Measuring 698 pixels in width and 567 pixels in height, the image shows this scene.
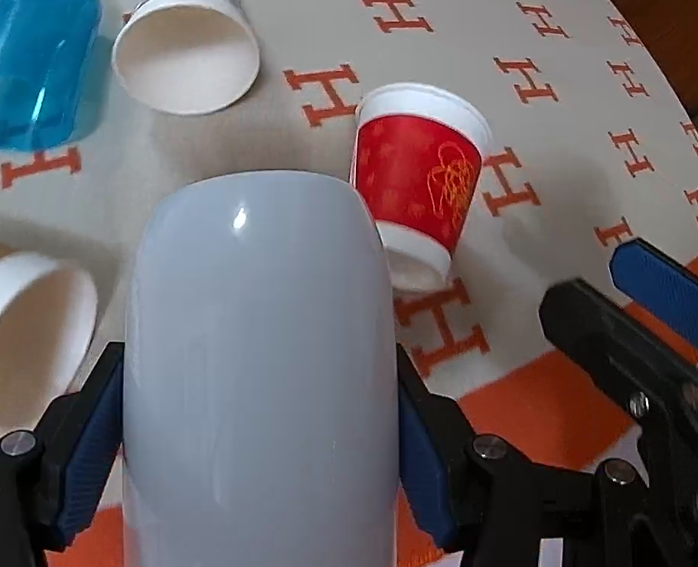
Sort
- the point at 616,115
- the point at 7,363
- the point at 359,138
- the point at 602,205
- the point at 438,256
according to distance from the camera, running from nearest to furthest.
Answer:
the point at 7,363, the point at 438,256, the point at 359,138, the point at 602,205, the point at 616,115

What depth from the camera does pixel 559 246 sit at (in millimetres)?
283

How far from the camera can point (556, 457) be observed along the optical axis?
240 mm

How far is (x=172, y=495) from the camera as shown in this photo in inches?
3.09

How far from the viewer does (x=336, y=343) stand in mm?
88

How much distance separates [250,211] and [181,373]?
3.4 centimetres

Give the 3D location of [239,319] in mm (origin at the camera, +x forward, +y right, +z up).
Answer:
(83, -20, -7)

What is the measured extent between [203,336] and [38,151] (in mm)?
190

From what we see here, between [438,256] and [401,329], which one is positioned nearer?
[438,256]

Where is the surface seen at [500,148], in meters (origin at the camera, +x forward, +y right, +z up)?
(0.292, 0.103, 0.085)

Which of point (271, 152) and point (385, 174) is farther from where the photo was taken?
point (271, 152)

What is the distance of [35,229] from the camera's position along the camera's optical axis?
0.187m

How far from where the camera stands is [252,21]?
264mm

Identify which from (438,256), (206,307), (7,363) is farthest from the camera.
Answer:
(438,256)

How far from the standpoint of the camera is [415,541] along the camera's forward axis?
0.665 feet

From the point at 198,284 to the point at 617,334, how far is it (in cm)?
9.5

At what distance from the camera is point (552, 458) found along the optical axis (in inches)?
9.39

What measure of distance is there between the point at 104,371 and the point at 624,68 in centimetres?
52.3

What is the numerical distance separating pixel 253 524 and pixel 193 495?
0.49 inches

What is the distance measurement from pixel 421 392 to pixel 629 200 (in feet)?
1.046

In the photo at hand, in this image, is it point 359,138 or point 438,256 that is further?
point 359,138

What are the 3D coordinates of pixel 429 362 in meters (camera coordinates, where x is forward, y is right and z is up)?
(0.232, 0.041, -0.039)

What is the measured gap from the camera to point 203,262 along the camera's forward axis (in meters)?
0.086
